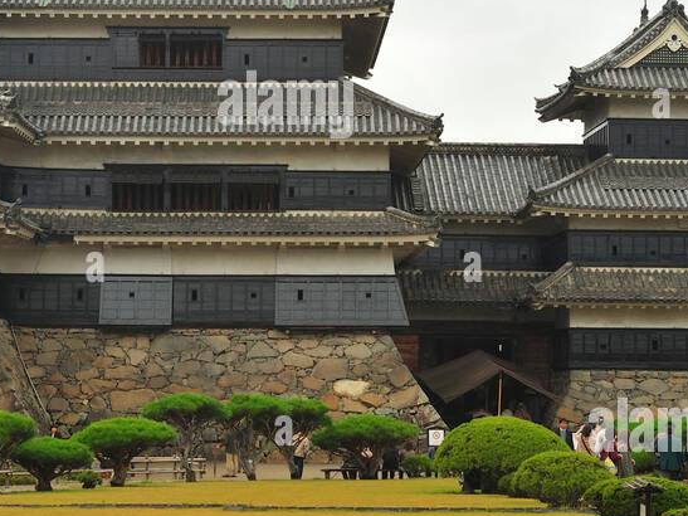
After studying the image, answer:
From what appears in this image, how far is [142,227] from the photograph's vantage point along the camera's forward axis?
43352 millimetres

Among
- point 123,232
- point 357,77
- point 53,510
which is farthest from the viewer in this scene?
point 357,77

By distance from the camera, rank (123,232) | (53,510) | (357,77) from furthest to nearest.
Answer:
1. (357,77)
2. (123,232)
3. (53,510)

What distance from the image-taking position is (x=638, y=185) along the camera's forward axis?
48.8 metres

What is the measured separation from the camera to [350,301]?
4416cm

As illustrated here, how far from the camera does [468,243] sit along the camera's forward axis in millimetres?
50289

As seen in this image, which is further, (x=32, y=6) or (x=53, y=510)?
(x=32, y=6)

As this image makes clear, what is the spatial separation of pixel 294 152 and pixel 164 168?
13.4ft

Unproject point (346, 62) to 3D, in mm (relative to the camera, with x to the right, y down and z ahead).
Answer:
(92, -7056, 51791)

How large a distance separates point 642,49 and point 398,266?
11.2m

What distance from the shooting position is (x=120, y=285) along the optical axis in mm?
43812

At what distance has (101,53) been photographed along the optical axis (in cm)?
4537

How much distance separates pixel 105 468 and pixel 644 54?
2452 cm

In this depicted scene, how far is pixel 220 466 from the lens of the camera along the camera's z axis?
40.8 metres

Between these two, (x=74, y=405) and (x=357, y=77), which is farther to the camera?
(x=357, y=77)

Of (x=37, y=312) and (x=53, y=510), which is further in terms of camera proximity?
(x=37, y=312)

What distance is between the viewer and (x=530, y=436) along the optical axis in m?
30.8

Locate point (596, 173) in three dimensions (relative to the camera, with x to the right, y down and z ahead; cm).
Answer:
(852, -288, 4899)

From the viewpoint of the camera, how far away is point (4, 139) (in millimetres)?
43906

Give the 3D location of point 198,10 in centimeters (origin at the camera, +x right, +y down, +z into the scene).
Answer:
(-452, -766, 4423)

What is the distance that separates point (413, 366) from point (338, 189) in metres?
7.78

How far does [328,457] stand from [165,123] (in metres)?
11.2

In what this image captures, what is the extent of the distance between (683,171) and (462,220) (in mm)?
7624
